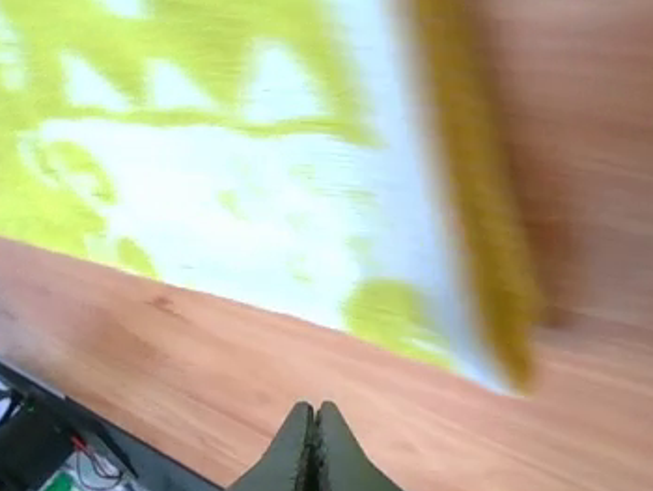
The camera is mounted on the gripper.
Estimate the real-world distance between the surface at x=605, y=322 and the surface at x=625, y=340. (in millimetres)
5

How far from the surface at x=159, y=30 is the surface at x=178, y=64? (in millimetres)
8

Depth-wise, how much farther is the surface at x=178, y=64 than the surface at x=625, y=340? (in millimetres)
23

Compared with the surface at x=273, y=116, is the surface at x=491, y=480 farther from the camera? True or false?
True

Looking at this photo, what's the depth of the surface at x=159, y=30? (in millimetres)
152

Which is farther away in this picture, the surface at x=605, y=322 or the surface at x=243, y=126?
surface at x=243, y=126

What distance is there between the surface at x=243, y=126 and the surface at x=491, y=480? (in millimetres)
125

